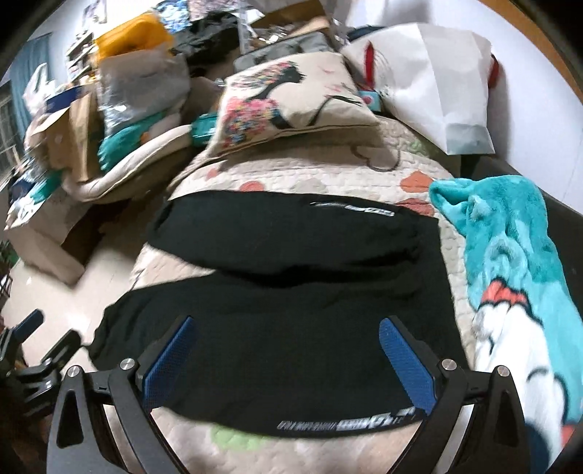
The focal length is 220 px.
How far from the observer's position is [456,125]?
330mm

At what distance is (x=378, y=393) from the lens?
0.589 feet

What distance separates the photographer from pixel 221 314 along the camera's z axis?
0.26 meters

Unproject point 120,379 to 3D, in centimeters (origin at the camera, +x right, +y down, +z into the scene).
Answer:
(-6.1, 4.6, 5.4)

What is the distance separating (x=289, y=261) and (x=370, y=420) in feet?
0.67

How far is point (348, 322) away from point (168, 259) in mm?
291

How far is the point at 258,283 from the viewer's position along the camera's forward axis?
28.6cm

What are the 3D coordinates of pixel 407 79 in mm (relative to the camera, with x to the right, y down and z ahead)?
(281, -407, 360)

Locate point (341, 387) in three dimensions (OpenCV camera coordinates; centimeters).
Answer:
(5.3, 13.7, 19.1)

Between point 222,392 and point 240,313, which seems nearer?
point 222,392

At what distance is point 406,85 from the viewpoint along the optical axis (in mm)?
376

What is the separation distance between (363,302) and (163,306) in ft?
0.86

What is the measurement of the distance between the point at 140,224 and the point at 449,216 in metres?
1.30

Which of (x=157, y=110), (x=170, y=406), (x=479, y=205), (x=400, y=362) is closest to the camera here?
(x=400, y=362)

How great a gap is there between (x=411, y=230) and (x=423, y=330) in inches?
5.92

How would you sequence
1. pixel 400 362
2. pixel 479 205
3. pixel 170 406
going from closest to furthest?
1. pixel 400 362
2. pixel 170 406
3. pixel 479 205

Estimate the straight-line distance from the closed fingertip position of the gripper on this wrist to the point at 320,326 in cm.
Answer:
12.7

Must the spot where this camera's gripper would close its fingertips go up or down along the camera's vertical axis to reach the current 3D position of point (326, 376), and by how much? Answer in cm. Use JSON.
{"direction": "down", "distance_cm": 9.1}

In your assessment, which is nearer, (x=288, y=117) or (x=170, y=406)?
(x=170, y=406)

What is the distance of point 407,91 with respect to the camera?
383mm

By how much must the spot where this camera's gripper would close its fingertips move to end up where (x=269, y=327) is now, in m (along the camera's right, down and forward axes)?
(-0.023, 0.051, 0.117)

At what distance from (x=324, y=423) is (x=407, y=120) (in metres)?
0.64

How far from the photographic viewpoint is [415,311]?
0.754ft

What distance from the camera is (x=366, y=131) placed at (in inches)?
19.19

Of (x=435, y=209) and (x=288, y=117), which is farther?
(x=288, y=117)

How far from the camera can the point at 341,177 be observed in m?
0.43

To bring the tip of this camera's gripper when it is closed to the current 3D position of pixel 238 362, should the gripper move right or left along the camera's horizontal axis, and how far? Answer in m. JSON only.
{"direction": "left", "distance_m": 0.056}
